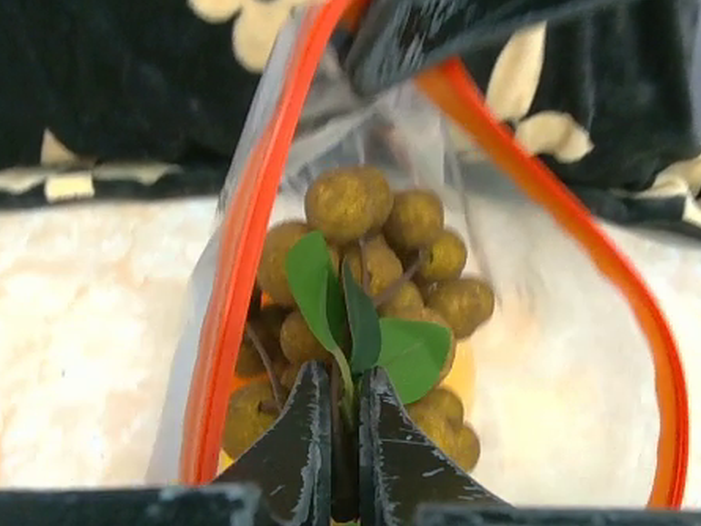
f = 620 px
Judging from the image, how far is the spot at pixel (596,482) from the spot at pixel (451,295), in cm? The spot at pixel (451,295) lies at a distance from the spot at pixel (596,482) of about 21.4cm.
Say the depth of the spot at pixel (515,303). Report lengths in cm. The distance from the camera to the spot at pixel (515,303) is 44.6cm.
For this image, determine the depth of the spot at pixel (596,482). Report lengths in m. The depth of the spot at pixel (596,482) is 0.351m.
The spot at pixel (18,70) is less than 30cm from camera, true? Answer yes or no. no
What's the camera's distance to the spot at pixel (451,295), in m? The distance from the camera to the spot at pixel (451,295) is 0.210m.
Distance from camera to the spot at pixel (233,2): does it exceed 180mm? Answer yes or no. yes
